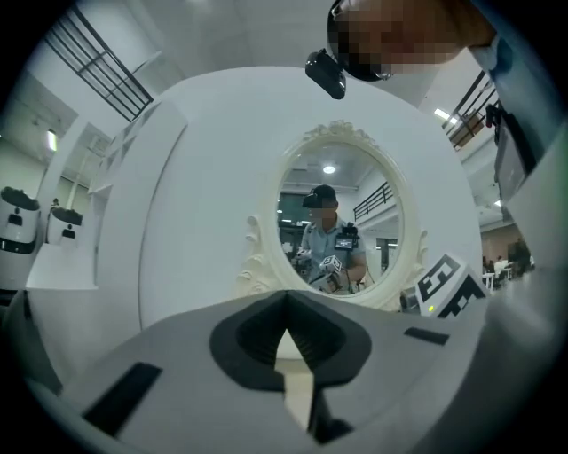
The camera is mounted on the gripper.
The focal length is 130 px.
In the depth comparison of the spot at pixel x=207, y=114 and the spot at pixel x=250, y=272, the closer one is the spot at pixel x=250, y=272.
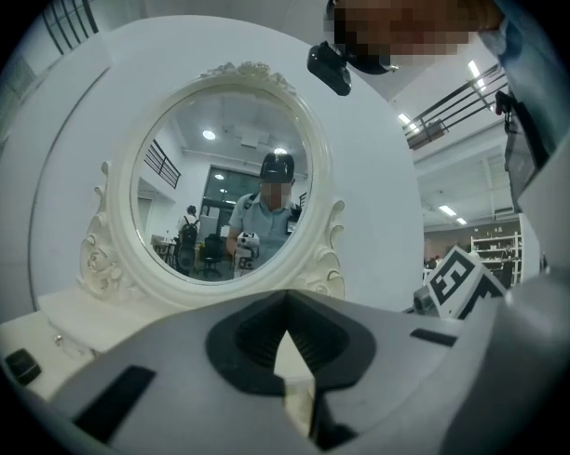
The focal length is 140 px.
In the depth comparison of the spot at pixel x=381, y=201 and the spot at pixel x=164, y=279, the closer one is the spot at pixel x=164, y=279.
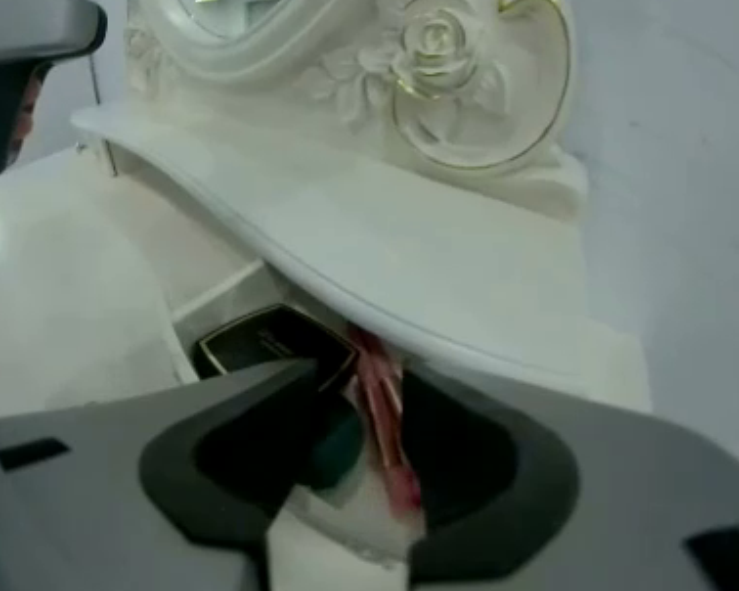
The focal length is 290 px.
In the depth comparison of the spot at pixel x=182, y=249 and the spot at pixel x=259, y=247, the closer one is the spot at pixel x=259, y=247.
